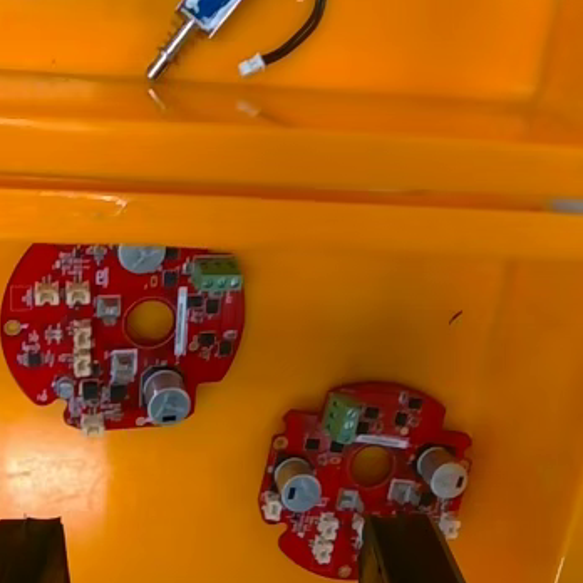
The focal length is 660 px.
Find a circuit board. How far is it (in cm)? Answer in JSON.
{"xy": [361, 449], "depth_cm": 28.0}
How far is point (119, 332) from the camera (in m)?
0.247
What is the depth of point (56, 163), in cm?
17.3
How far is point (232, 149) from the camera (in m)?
0.176
